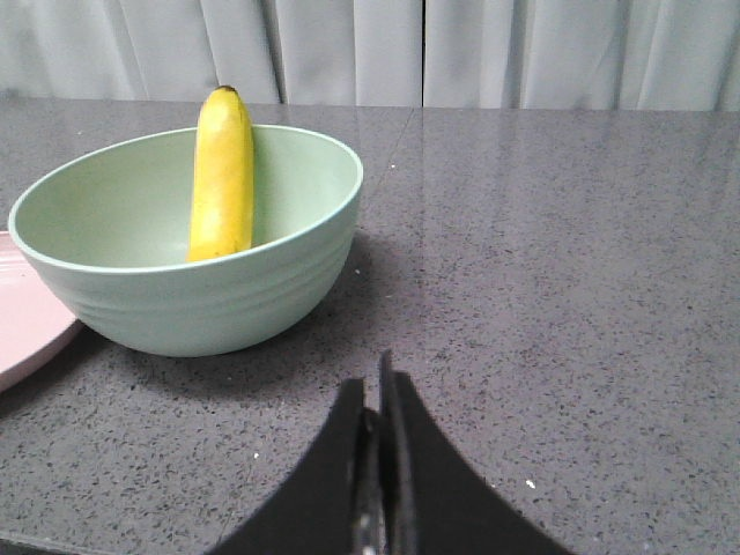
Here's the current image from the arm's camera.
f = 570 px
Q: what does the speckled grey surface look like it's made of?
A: stone, maybe granite
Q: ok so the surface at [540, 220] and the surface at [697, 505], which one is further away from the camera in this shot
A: That would be the surface at [540, 220].
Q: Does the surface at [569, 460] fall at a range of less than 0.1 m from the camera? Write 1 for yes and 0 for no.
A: 0
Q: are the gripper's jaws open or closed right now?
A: they look closed
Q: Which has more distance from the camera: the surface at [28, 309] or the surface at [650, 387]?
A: Looks like the surface at [28, 309].
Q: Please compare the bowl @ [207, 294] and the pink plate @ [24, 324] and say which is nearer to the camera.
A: The bowl is closest.
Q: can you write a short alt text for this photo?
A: a yellow banana in a pale green bowl on a speckled grey countertop, next to a pink plate.
